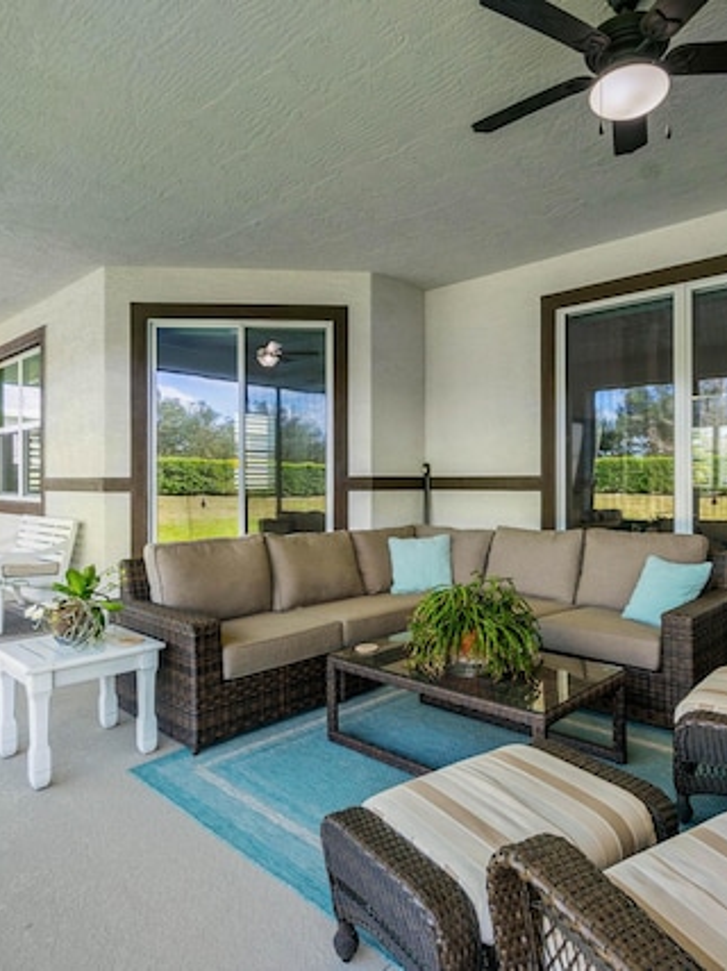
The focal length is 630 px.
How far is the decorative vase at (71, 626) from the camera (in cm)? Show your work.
Endpoints: (43, 623), (107, 623)
Real size: about 27.4 cm
Apparent size = 107 - 43 = 64 px
Depth = focal length * real size / apparent size = 630 * 27.4 / 64 = 269.7 cm
